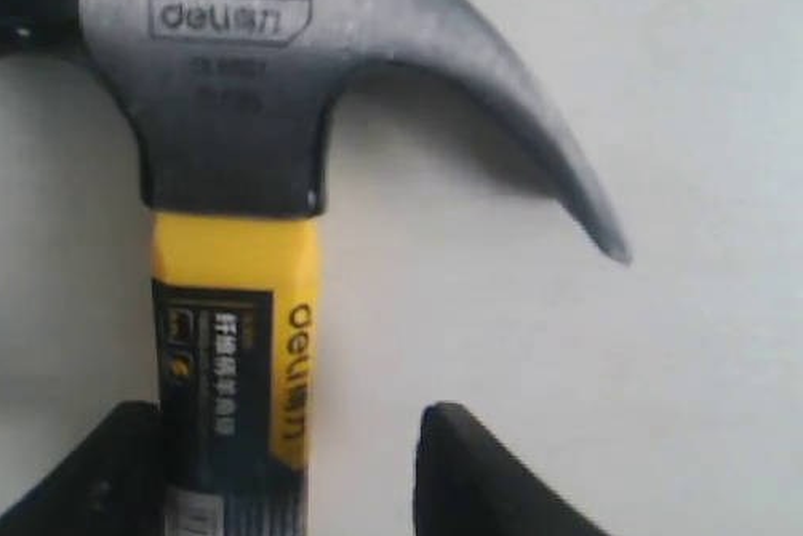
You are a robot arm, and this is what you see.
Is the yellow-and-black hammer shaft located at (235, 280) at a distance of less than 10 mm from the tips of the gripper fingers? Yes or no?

no

